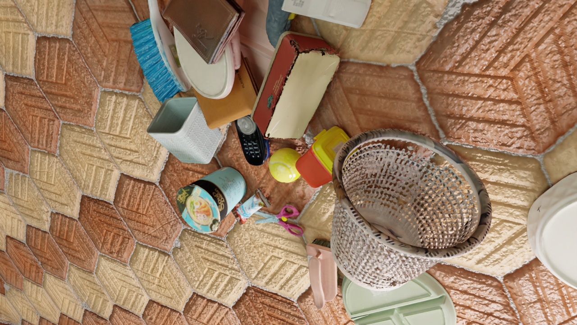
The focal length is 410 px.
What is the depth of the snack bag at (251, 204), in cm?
89.0
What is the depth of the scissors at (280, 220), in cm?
88.2
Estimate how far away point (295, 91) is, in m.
0.625
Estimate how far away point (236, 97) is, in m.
0.726
